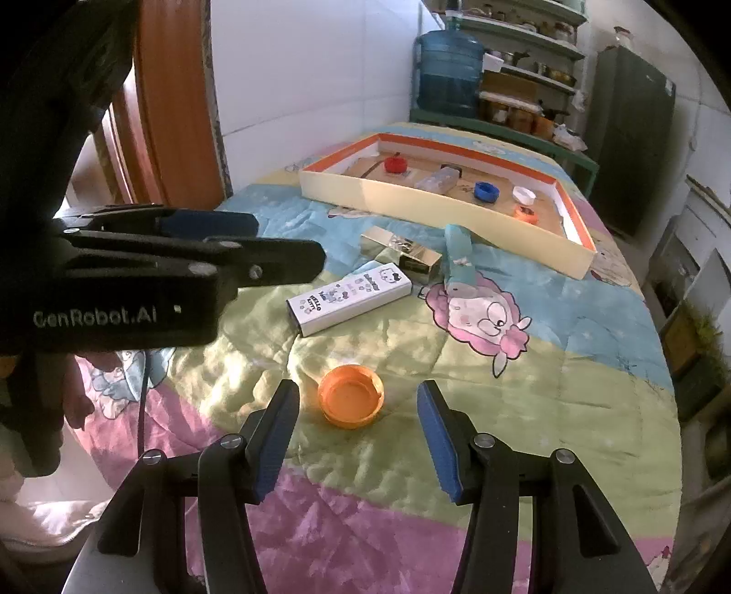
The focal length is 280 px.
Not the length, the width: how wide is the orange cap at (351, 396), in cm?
3.1
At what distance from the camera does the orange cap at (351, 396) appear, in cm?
13.0
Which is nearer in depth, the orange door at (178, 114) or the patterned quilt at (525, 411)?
patterned quilt
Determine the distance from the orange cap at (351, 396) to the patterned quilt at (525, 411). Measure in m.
0.093
